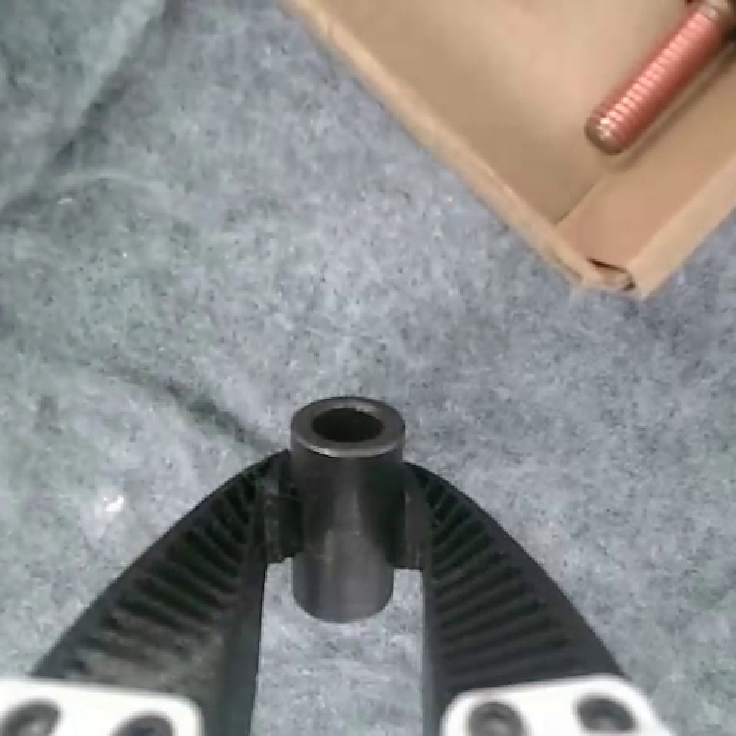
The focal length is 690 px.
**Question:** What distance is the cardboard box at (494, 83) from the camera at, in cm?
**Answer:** Roughly 13.8 cm from the viewpoint.

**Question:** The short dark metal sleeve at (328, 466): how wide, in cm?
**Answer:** 1.6 cm wide.

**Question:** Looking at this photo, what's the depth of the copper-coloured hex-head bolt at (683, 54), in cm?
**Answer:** Close to 12.7 cm.

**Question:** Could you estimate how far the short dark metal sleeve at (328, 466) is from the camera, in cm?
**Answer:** Roughly 11.0 cm from the viewpoint.

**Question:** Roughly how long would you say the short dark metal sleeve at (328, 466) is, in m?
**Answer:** Around 0.039 m long.

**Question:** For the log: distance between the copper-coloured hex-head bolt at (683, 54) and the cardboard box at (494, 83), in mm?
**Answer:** Just about 35 mm.

